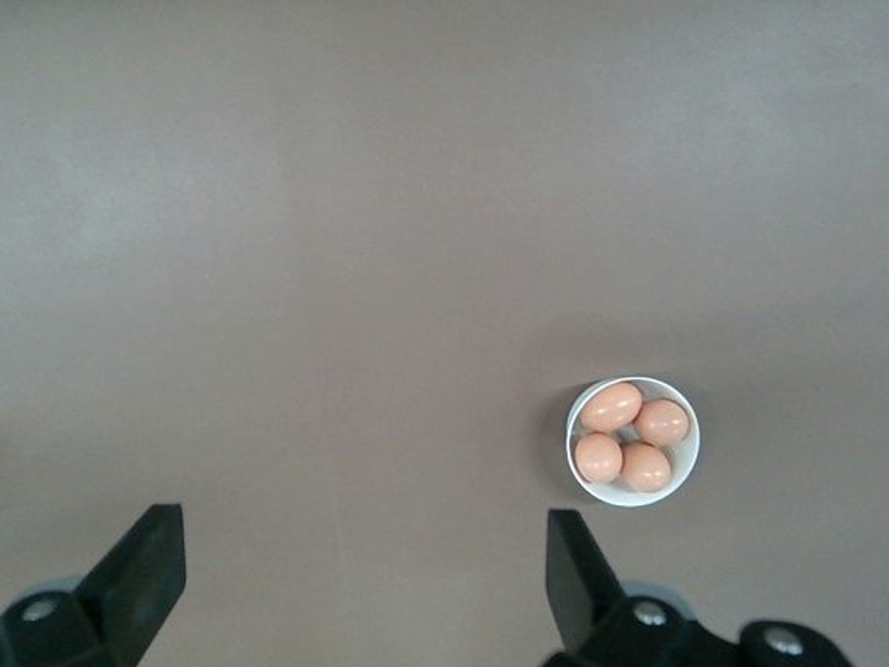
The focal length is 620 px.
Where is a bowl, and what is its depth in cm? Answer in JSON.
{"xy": [683, 455], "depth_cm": 54.3}
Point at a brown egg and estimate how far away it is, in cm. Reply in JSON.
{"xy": [661, 423], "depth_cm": 53.8}
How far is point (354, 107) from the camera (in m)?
0.554
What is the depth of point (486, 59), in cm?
54.9
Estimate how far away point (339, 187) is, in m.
0.561
